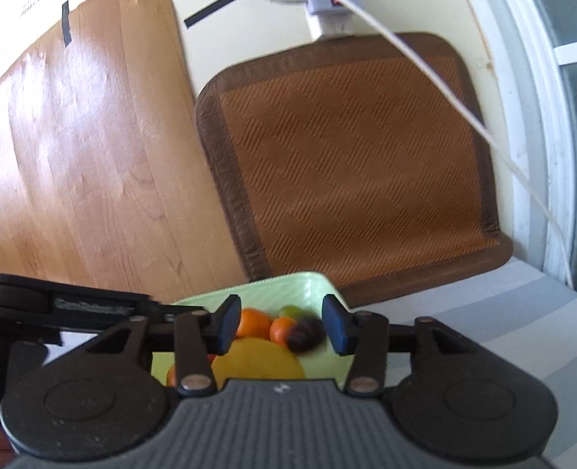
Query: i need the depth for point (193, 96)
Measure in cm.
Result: 33.2
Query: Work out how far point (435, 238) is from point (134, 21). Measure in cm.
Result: 54.8
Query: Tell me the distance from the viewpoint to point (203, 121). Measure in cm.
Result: 31.3
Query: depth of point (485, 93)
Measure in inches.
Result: 11.9
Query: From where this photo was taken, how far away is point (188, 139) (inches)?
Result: 13.5
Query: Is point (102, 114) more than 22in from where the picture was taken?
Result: No
